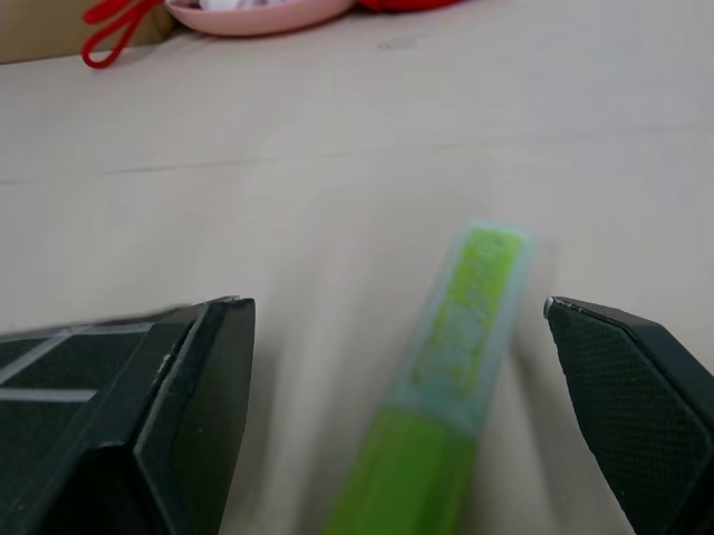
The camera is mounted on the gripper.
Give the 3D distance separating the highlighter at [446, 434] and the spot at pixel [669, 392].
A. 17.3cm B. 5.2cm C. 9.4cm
B. 5.2cm
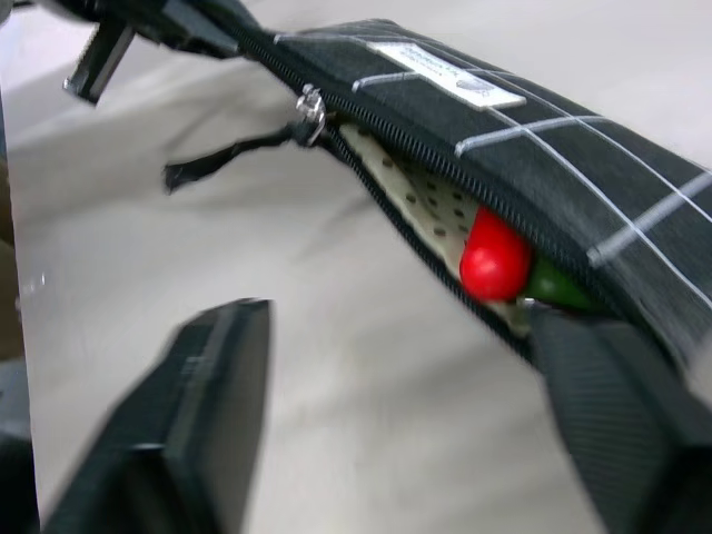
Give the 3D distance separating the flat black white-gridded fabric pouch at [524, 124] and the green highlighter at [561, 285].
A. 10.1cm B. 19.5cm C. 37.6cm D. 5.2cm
D. 5.2cm
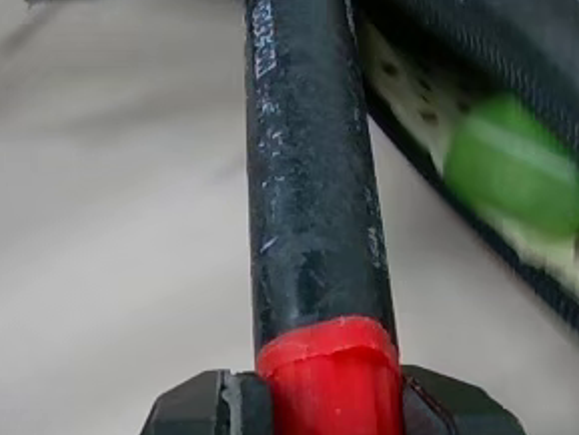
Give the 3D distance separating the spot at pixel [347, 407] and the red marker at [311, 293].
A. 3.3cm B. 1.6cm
B. 1.6cm
